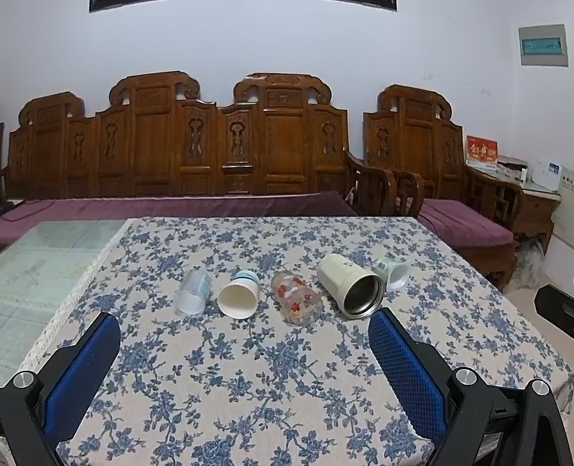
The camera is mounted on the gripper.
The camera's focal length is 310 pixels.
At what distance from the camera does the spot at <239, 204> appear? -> 56.6 in
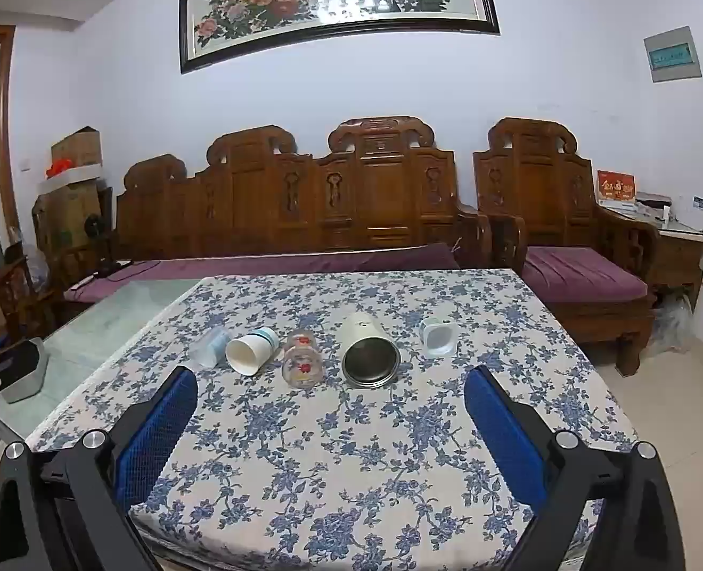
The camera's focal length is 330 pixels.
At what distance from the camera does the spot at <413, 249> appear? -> 59.1 in
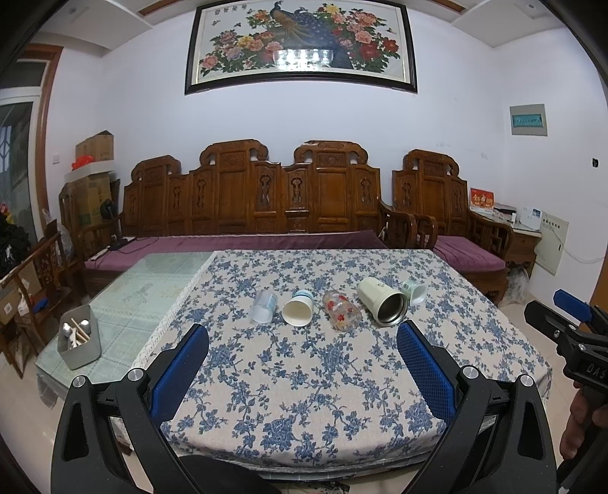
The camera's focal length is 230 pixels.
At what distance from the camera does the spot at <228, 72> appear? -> 50.6 in
